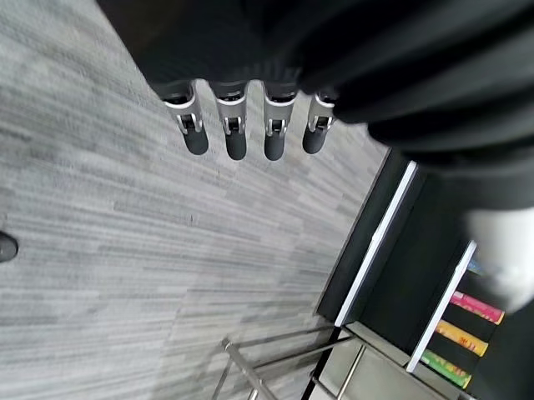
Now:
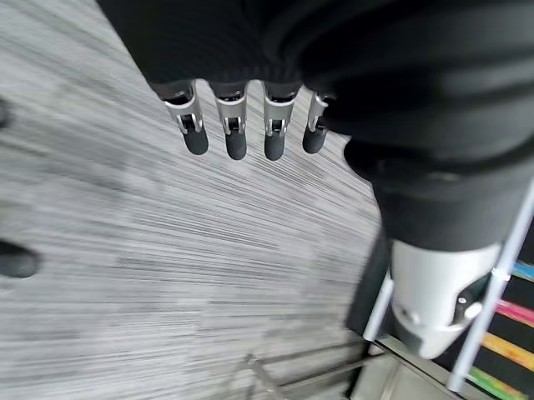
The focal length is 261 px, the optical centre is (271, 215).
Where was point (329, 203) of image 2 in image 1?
[310, 198]
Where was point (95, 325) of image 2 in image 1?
[74, 311]
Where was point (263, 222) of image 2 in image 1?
[246, 214]
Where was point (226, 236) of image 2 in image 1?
[210, 227]
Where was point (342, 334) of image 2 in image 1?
[312, 320]
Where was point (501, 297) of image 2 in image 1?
[456, 289]
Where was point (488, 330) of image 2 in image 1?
[442, 318]
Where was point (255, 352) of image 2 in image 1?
[231, 336]
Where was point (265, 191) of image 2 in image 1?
[250, 184]
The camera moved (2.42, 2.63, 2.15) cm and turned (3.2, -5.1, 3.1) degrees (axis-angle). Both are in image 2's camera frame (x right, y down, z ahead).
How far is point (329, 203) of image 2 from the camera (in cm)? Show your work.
Match in image 1: (310, 198)
Lens distortion: small
Corrected for the turn = (310, 198) rotated by (-3.2, 5.1, -3.1) degrees = (333, 210)
Disparity in y = 210 − 203 = 7 px, too small to triangulate
Depth ≈ 109.6 cm
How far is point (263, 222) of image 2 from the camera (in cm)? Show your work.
Match in image 1: (246, 214)
Lens distortion: small
Corrected for the turn = (246, 214) rotated by (-3.2, 5.1, -3.1) degrees = (270, 229)
Disparity in x = 270 − 263 = 7 px, too small to triangulate
Depth ≈ 90.2 cm
